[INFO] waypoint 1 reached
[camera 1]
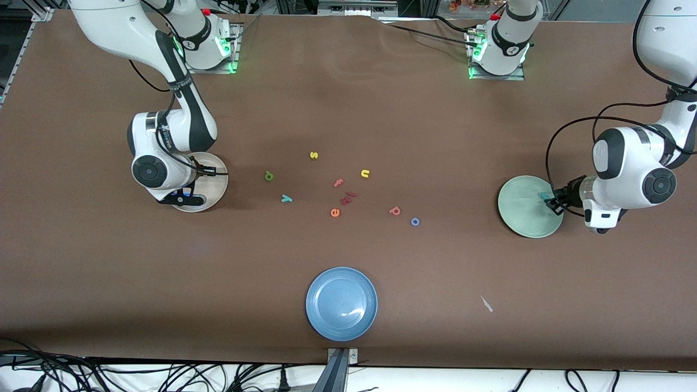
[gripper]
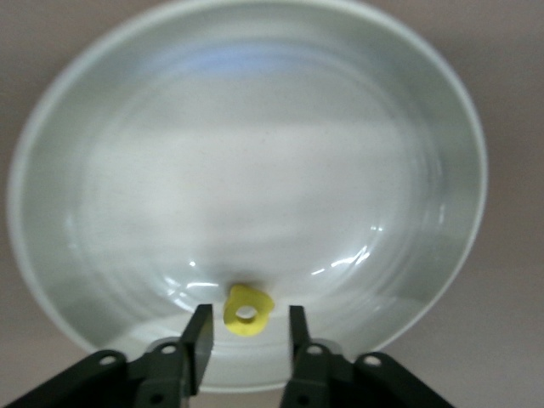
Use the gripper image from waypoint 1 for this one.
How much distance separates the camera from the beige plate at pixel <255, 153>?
0.143 m
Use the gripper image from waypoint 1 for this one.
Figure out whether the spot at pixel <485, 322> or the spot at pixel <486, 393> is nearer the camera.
the spot at pixel <485, 322>
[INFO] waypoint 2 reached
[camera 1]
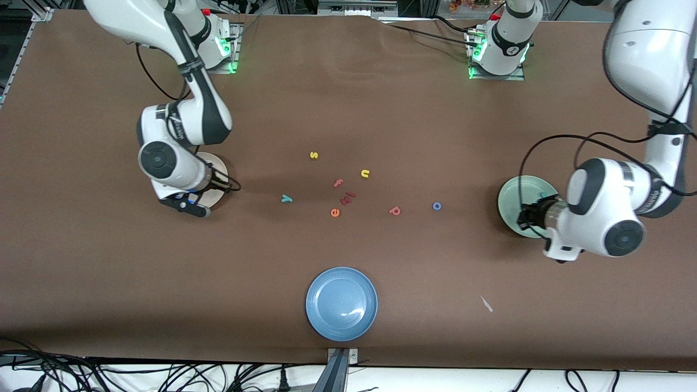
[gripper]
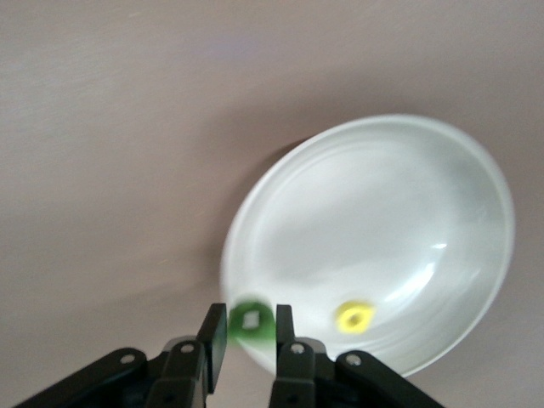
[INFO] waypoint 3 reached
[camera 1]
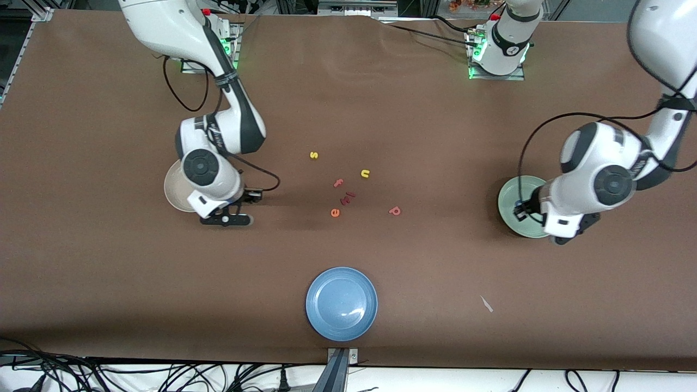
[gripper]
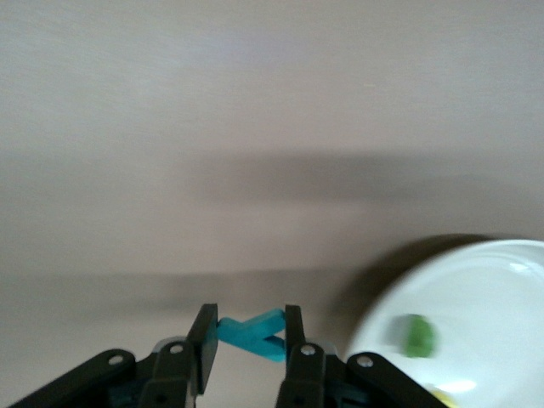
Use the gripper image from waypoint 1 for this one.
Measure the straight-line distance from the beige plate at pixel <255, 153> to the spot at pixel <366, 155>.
0.052 m
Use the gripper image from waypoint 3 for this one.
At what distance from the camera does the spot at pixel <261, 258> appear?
0.217 m
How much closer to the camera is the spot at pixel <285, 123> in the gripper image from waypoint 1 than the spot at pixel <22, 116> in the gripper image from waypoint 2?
0.047 m
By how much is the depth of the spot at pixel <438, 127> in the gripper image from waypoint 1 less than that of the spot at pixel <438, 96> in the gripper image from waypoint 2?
0.076 m
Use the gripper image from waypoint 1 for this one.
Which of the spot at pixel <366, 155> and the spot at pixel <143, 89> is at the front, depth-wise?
the spot at pixel <143, 89>
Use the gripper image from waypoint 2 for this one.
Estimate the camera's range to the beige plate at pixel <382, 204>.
0.228 m
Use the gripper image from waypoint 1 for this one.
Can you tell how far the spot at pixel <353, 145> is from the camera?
0.148 m
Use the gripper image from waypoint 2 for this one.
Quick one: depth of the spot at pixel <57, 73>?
0.182 m
